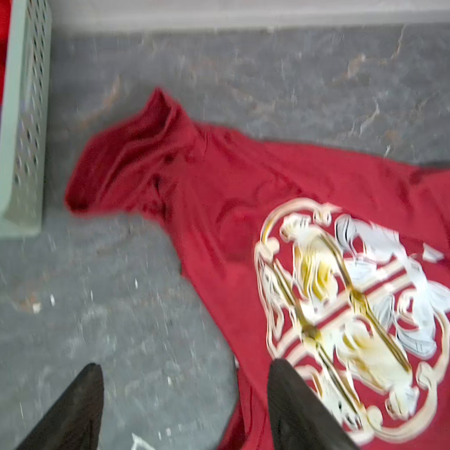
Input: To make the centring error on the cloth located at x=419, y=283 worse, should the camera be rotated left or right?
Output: left
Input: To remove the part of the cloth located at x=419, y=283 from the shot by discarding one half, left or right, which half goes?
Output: right
